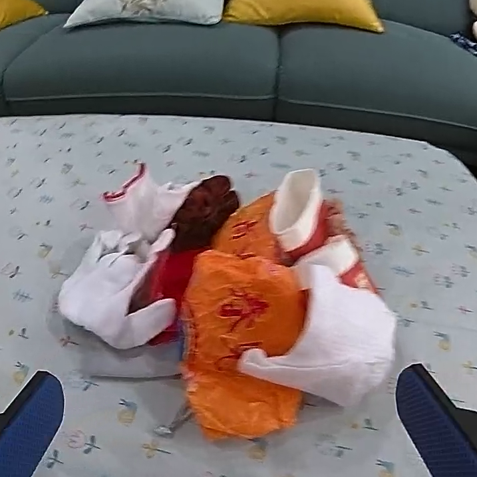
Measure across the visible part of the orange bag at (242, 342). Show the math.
Physical span ≈ 12.1 cm
Edge pixels: (238, 436), (246, 258)
Span in pixels = √((246 − 238)² + (436 − 258)²) = 178 px
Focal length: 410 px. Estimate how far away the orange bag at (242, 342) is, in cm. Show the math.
Depth = focal length × physical span / span in pixels = 410 × 12.1 / 178 = 27.9 cm
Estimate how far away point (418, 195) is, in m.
0.457
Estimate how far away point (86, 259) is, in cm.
34.9
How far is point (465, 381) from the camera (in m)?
0.296
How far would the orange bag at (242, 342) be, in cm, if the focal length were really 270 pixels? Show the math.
Depth = focal length × physical span / span in pixels = 270 × 12.1 / 178 = 18.4 cm
